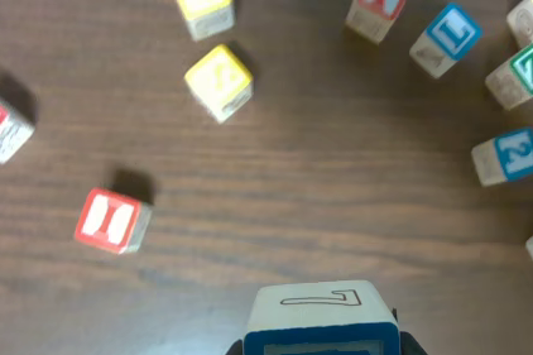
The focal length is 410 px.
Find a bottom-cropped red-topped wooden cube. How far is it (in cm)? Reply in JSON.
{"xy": [114, 219], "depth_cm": 24.1}
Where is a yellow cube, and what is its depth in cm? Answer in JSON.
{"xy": [212, 23], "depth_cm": 26.7}
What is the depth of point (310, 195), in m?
0.287
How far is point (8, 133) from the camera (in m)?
0.244
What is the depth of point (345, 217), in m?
0.290
